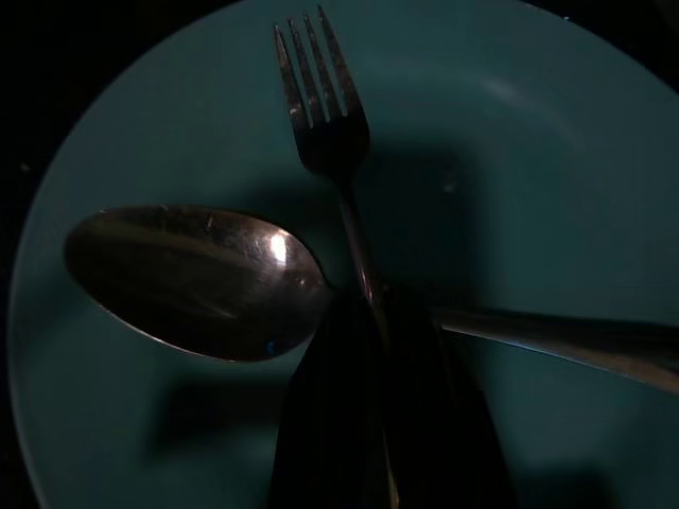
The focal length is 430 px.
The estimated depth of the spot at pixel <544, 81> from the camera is 146 mm.
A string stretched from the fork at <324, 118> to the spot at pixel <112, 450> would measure 101 mm.
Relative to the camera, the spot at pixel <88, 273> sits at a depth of 107 mm.
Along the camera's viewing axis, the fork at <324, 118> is 123 mm out.
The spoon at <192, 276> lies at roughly 107 mm from the camera.
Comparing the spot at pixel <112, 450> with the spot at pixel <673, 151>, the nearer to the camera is the spot at pixel <112, 450>.
